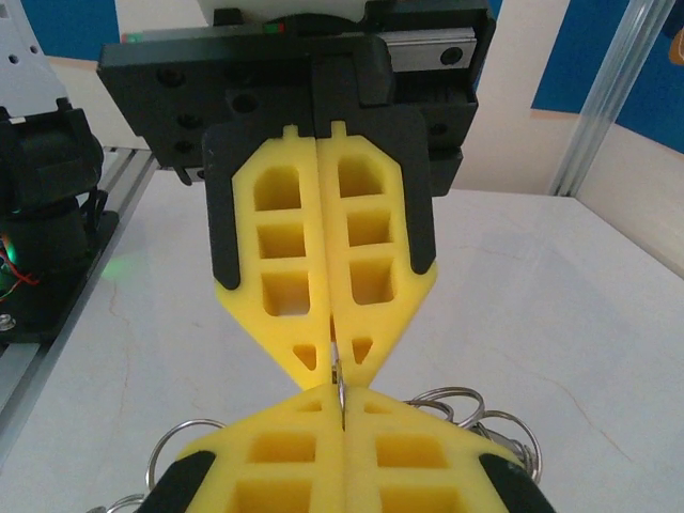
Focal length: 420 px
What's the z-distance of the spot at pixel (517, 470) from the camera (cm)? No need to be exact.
6
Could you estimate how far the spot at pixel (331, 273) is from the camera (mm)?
94
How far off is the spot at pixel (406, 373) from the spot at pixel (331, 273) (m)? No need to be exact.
0.28
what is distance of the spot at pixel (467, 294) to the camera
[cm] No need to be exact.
46
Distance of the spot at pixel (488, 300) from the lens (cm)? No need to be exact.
45
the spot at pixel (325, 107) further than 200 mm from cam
No
